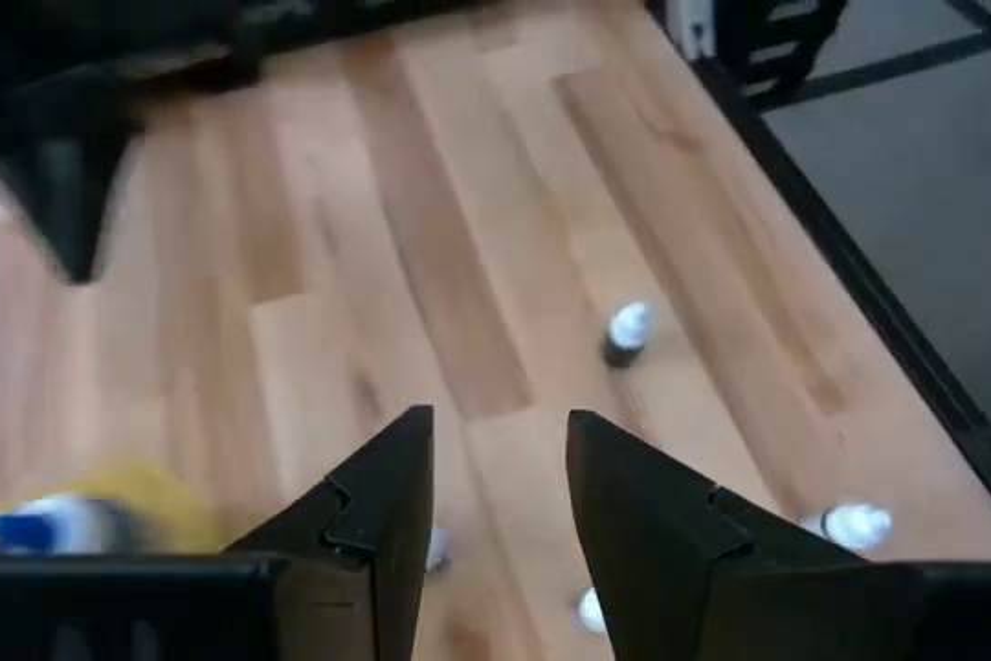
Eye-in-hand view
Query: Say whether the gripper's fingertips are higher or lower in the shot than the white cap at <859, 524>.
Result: higher
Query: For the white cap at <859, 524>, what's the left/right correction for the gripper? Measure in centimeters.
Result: right 14.6 centimetres
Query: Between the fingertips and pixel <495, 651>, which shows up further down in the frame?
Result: pixel <495, 651>
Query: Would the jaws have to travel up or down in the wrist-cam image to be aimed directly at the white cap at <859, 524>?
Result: down
